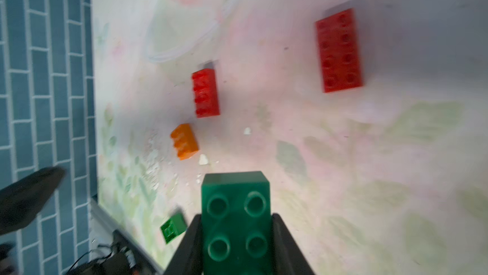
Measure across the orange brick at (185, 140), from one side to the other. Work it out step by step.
True span ≈ 3.7 cm
Edge pixels: (173, 145), (194, 137)
Span in pixels = √((194 − 173)² + (145 − 137)²) = 22 px
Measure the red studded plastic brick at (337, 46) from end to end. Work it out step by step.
True span ≈ 6.3 cm
Edge pixels: (334, 14), (343, 89)
Span in pixels = √((343 − 334)² + (89 − 14)²) = 76 px
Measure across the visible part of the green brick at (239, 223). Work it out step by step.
True span ≈ 3.0 cm
Edge pixels: (202, 225), (271, 223)
Span in pixels = √((271 − 202)² + (225 − 223)²) = 69 px
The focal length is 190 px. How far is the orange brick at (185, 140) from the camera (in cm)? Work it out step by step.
Distance from the camera = focal length × true span / span in pixels = 190 × 3.7 / 22 = 32.0 cm
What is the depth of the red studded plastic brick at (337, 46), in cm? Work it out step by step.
Distance from the camera = focal length × true span / span in pixels = 190 × 6.3 / 76 = 15.8 cm
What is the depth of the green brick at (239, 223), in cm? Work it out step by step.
Distance from the camera = focal length × true span / span in pixels = 190 × 3.0 / 69 = 8.3 cm
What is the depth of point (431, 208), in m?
0.15
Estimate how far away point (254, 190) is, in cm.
8.1
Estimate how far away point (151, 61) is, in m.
0.39
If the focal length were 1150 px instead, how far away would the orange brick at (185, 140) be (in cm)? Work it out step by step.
Distance from the camera = focal length × true span / span in pixels = 1150 × 3.7 / 22 = 193.4 cm
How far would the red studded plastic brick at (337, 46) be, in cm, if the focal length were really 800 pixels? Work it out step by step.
Distance from the camera = focal length × true span / span in pixels = 800 × 6.3 / 76 = 66.3 cm
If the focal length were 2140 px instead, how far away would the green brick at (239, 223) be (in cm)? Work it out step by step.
Distance from the camera = focal length × true span / span in pixels = 2140 × 3.0 / 69 = 93.0 cm
